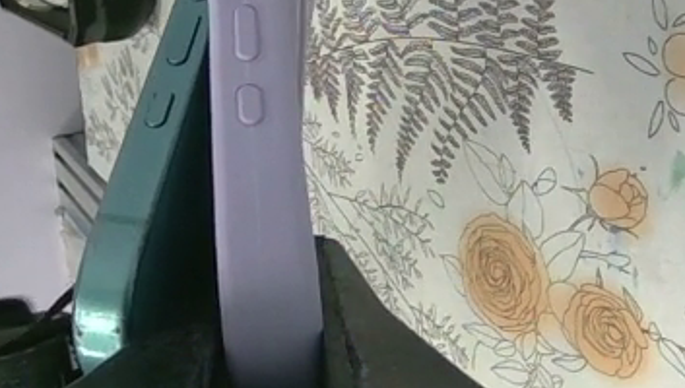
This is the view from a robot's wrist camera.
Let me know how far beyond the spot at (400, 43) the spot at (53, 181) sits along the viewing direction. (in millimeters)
487 millimeters
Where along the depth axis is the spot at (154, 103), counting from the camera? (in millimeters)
116 millimeters
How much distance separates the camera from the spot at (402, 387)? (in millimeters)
83 millimeters
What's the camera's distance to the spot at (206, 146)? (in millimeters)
119 millimeters
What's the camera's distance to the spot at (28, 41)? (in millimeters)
714 millimeters
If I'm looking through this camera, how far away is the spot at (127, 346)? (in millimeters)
95 millimeters
